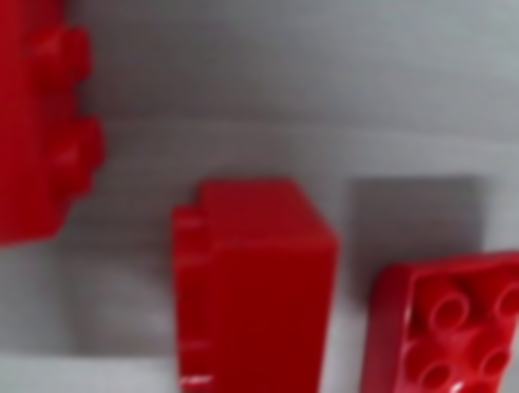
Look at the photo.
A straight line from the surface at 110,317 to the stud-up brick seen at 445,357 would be 7.2 cm long.
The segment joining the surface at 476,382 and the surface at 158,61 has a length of 9.9 cm.
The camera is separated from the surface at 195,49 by 8.9 cm.
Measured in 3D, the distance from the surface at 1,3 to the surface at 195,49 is 4.2 cm.
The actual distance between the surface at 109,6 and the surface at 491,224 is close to 9.7 cm.
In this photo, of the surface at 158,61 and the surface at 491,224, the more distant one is the surface at 491,224.
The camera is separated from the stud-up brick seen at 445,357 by 9.6 cm.
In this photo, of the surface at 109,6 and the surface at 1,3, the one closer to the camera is the surface at 1,3.
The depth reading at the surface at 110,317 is 10.3 cm.
